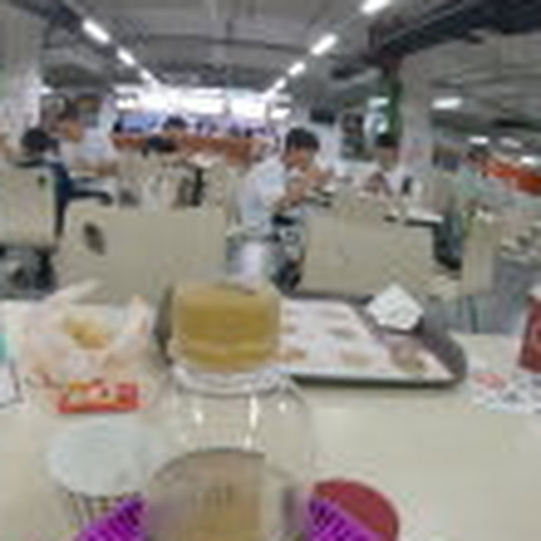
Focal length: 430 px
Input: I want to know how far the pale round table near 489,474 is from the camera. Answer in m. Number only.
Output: 0.35
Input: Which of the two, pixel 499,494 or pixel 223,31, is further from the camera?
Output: pixel 223,31
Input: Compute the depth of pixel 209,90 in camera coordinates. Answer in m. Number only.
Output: 7.34
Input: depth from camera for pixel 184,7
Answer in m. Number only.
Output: 5.39
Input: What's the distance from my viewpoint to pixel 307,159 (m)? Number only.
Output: 2.49
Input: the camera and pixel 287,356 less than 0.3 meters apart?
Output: no
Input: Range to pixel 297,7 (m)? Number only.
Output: 5.33
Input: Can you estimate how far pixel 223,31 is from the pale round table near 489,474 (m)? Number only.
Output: 7.47
